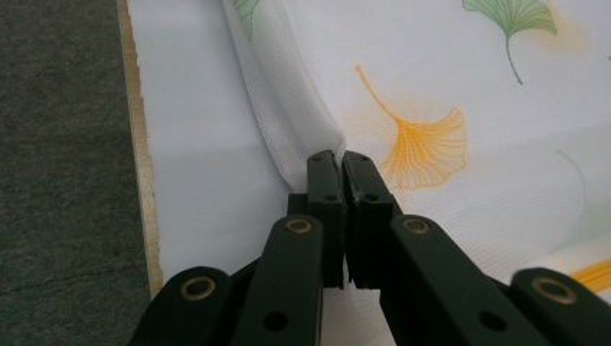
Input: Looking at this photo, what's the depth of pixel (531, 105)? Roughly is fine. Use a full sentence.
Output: The range from the camera to pixel (531, 105) is 151 mm.
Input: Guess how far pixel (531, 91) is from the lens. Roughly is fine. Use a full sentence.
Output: Measured from the camera, pixel (531, 91) is 154 mm away.
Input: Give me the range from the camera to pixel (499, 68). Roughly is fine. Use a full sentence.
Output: Looking through the camera, pixel (499, 68) is about 154 mm away.
